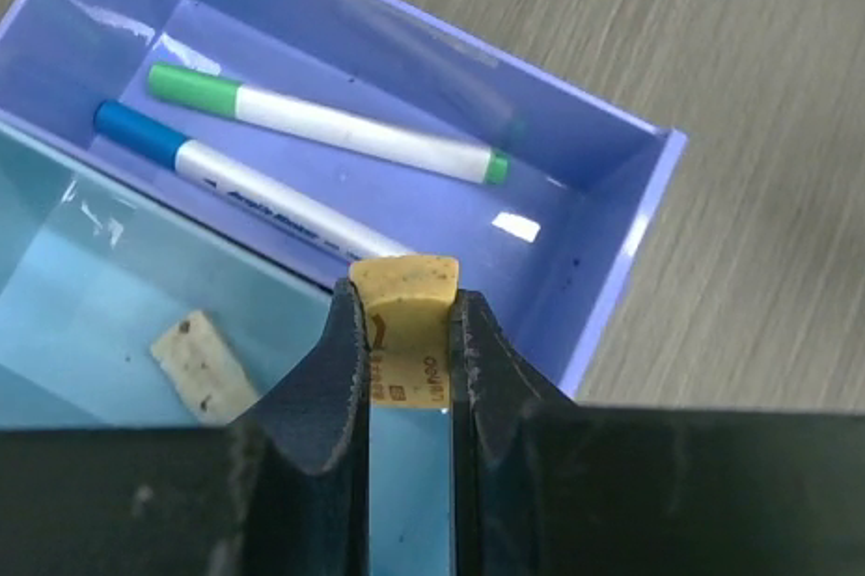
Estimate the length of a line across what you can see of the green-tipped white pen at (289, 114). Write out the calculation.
Actual size ≈ 12.2 cm
Opposite edges: (147, 77), (506, 171)
Size in the image = √((506 − 147)² + (171 − 77)²) = 371 px
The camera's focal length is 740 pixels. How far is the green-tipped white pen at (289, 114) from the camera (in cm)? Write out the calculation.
Distance from the camera = focal length × actual size ÷ size in the image = 740 × 12.2 ÷ 371 = 24.3 cm
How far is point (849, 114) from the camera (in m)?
0.266
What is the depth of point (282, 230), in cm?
24.7
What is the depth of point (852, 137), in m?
0.265
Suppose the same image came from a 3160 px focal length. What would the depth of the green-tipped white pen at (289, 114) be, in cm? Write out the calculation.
Distance from the camera = focal length × actual size ÷ size in the image = 3160 × 12.2 ÷ 371 = 103.9 cm
